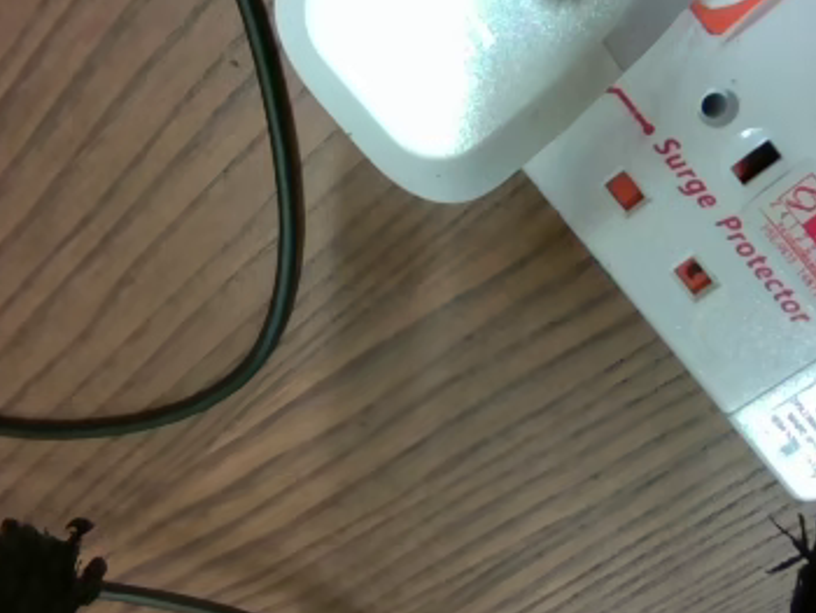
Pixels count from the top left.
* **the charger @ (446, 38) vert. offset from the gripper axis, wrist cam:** up: 6 centimetres
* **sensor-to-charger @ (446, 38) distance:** 11 centimetres
